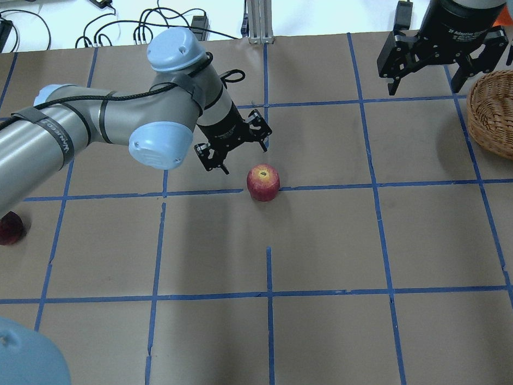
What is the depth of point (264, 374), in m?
0.720
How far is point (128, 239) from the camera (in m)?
0.856
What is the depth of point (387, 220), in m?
0.837
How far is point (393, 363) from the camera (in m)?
0.718
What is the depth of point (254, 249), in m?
0.828
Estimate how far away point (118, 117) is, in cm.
50.5
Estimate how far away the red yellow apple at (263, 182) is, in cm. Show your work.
Opposite edges: (246, 182), (280, 182)
True size ≈ 7.3 cm
Size in the image = 280 - 246 = 34 px
Focal length ≈ 380 px
Depth = focal length × true size / size in the image = 380 × 7.3 / 34 = 81.6 cm
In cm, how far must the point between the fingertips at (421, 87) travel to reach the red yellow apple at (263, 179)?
37.4
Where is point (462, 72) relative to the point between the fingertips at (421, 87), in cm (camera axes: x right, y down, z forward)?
4.2, -1.2, -3.3
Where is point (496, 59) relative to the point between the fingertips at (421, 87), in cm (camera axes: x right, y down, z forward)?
6.4, -1.6, -7.5
